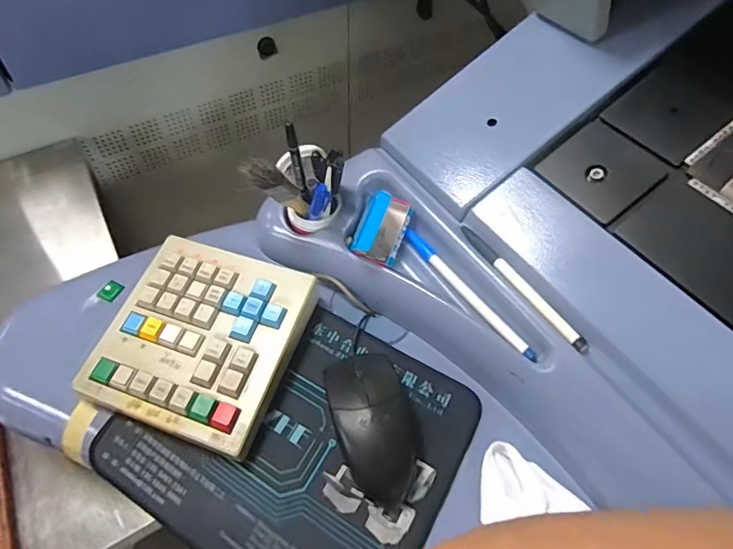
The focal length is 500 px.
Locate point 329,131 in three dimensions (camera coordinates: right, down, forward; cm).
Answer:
(-7.9, -30.3, 101.0)

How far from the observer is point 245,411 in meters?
0.390

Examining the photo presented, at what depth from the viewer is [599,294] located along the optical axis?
1.265ft

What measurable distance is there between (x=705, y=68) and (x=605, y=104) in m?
0.082

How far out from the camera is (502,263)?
41.0 cm

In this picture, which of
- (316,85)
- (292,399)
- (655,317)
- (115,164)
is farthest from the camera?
(316,85)

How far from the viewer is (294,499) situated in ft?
1.246

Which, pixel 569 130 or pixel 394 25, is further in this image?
pixel 394 25

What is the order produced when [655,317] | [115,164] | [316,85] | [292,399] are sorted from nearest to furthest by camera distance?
[655,317] → [292,399] → [115,164] → [316,85]

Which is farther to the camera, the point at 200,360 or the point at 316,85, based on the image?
the point at 316,85

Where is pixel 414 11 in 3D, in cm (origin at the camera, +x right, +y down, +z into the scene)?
(9.3, -50.5, 90.7)

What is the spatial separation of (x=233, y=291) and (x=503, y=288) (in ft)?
0.748

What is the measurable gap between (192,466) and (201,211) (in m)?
0.712

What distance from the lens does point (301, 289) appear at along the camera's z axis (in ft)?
1.438

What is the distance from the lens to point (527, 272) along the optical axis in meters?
0.403

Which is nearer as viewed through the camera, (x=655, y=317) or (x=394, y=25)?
(x=655, y=317)

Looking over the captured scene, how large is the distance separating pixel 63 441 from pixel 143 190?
0.617 meters

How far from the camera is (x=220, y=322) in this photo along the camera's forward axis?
42.6 centimetres

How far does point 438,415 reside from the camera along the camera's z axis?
0.414 m

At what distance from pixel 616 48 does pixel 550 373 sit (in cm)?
29.9

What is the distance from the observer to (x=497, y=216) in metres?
0.424

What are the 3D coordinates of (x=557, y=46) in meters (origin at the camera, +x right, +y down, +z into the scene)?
(0.180, -0.216, 0.458)

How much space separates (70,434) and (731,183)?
55.4cm
